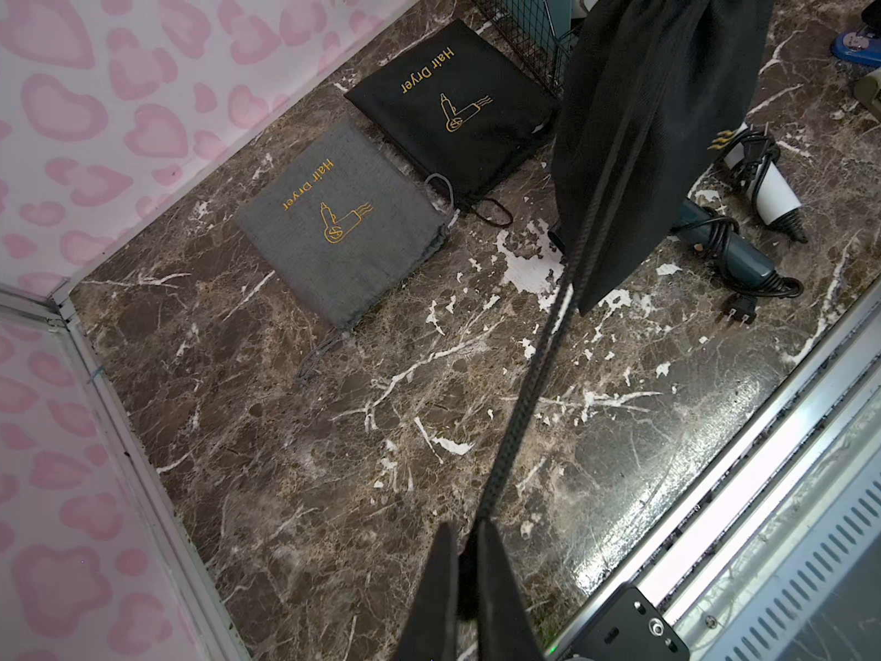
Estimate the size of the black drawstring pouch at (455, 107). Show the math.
True size ~ 19.4 cm
Opposite edges: (407, 155), (506, 58)
Size in pixels = sqrt((506 - 407)**2 + (155 - 58)**2) = 139 px
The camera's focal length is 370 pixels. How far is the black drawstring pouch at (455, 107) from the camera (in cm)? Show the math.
Depth = focal length * true size / size in pixels = 370 * 19.4 / 139 = 51.6 cm
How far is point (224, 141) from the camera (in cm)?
56.8
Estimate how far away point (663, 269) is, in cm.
42.8
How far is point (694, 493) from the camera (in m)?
0.366
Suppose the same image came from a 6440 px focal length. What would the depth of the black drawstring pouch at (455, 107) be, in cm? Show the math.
Depth = focal length * true size / size in pixels = 6440 * 19.4 / 139 = 898.8 cm
